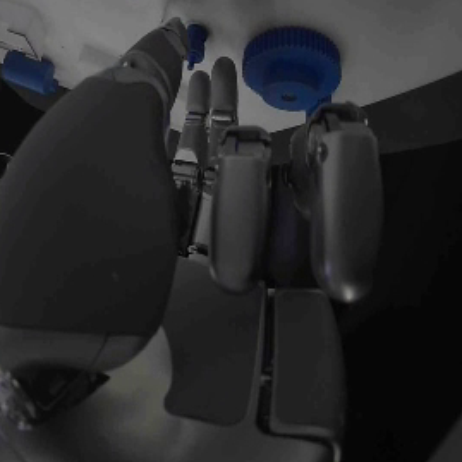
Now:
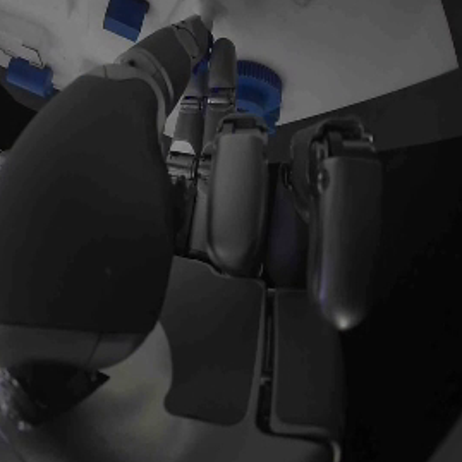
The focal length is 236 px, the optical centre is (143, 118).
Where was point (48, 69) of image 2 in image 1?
[48, 62]
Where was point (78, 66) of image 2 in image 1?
[78, 54]
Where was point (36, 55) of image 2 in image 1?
[27, 43]
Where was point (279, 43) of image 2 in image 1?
out of view
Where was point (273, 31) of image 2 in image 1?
out of view
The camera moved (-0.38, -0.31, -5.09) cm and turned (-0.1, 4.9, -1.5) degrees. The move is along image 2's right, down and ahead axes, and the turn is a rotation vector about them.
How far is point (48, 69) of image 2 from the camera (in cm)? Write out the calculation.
Same point in image 1: (48, 62)
Lens distortion: too large to triangulate
Estimated depth ≈ 30.2 cm
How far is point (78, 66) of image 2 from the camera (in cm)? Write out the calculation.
Same point in image 1: (78, 54)
Lens distortion: too large to triangulate
Estimated depth ≈ 26.9 cm
